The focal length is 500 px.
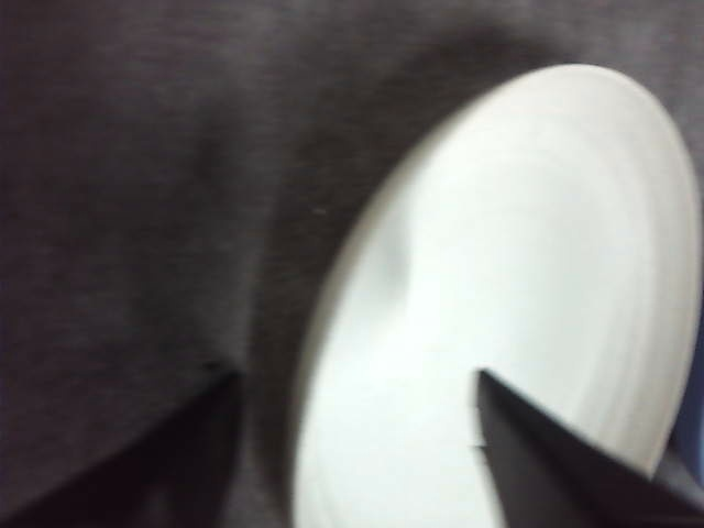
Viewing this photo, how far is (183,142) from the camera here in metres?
0.109

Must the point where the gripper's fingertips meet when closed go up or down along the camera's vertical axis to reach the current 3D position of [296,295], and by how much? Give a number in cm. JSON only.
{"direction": "up", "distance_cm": 2.1}

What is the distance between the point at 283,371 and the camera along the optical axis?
13.5 cm

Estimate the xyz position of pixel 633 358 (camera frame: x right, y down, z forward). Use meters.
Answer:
(0.127, 0.044, 0.234)

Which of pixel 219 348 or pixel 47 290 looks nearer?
pixel 47 290

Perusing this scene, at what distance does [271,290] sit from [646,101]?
14.6 centimetres

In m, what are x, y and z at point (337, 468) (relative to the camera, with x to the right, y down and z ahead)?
(-0.007, 0.059, 0.146)

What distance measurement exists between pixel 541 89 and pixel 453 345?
8.5 centimetres

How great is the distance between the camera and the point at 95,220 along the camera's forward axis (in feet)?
0.335

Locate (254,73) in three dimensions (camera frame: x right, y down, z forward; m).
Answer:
(-0.024, -0.044, 0.116)

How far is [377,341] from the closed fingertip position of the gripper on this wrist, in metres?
0.025

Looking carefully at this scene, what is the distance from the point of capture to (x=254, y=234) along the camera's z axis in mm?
123

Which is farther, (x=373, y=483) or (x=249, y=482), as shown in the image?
(x=373, y=483)

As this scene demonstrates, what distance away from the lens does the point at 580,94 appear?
16.0cm

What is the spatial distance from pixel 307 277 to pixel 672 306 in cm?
18.4

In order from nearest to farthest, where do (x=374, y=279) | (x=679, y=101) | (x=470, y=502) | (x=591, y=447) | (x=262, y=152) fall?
(x=591, y=447) → (x=262, y=152) → (x=374, y=279) → (x=470, y=502) → (x=679, y=101)

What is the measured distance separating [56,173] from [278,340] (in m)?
0.064

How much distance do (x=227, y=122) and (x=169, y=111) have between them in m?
0.013

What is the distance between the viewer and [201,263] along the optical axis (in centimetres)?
11.7

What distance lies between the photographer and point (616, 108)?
0.560 ft

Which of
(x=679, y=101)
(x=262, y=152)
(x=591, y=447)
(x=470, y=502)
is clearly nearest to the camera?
(x=591, y=447)

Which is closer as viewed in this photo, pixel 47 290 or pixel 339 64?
pixel 47 290

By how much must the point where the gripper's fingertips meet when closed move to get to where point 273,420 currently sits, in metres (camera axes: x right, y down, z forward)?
(-0.025, 0.013, 0.013)

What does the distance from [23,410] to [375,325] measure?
3.36 inches

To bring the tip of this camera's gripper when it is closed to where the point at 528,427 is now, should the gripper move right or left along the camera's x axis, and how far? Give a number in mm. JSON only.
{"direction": "right", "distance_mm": 29}

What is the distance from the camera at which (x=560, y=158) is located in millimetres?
176

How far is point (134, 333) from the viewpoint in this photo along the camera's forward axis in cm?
11.1
